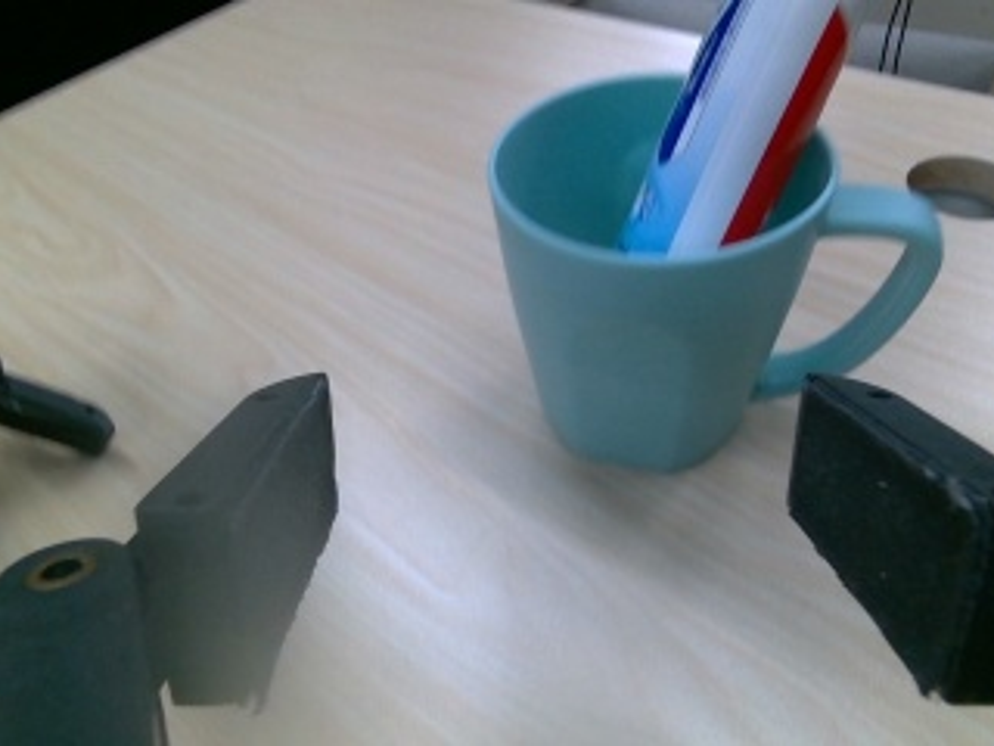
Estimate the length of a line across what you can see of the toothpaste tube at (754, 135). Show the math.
Real span ≈ 3.1 cm
Edges: (679, 103), (796, 154)
Span in pixels = √((796 − 679)² + (154 − 103)²) = 128 px
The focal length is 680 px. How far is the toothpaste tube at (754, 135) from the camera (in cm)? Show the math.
Depth = focal length × real span / span in pixels = 680 × 3.1 / 128 = 16.5 cm
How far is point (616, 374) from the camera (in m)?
0.187
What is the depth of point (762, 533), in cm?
21.0
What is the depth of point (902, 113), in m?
0.357
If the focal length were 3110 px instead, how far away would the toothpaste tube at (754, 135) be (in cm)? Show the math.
Depth = focal length × real span / span in pixels = 3110 × 3.1 / 128 = 75.3 cm
